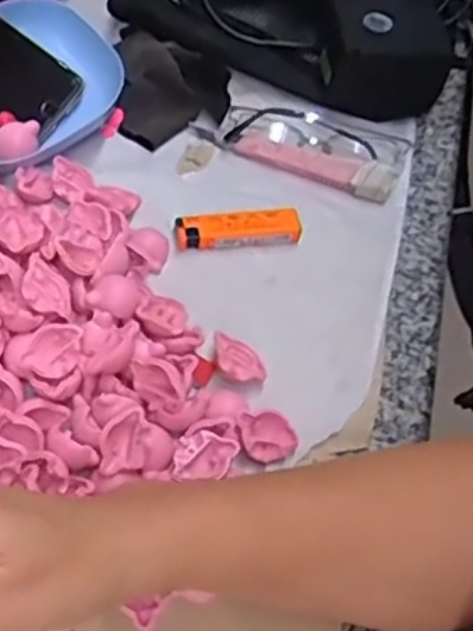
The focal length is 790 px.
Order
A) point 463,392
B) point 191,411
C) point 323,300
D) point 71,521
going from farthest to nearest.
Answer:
point 463,392
point 323,300
point 191,411
point 71,521

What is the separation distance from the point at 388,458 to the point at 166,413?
117 mm

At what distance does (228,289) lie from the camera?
50.2 cm

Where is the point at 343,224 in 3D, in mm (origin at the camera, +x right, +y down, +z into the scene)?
(70, -61, 562)

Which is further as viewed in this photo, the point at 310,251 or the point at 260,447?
the point at 310,251

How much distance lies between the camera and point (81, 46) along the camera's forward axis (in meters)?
0.577

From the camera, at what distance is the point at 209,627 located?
39.1cm

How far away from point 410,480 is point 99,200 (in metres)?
0.261

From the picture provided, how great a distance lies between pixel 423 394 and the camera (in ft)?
1.614

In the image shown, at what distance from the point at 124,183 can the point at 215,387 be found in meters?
0.176

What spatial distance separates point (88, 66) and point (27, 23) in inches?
2.22

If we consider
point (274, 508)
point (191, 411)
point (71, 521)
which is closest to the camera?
point (71, 521)

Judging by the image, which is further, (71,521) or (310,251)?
(310,251)

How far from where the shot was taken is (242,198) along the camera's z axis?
553 millimetres

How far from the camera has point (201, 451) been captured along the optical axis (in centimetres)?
42.4

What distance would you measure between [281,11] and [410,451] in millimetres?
415

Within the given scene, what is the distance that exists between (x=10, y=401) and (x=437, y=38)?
40.1cm

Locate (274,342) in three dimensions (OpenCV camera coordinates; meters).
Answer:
(0.021, 0.017, 0.485)

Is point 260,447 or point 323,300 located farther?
point 323,300

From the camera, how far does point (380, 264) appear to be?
0.548 m

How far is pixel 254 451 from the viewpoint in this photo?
0.441m

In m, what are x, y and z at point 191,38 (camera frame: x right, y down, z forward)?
(-0.036, -0.213, 0.623)

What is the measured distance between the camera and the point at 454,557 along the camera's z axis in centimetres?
37.7
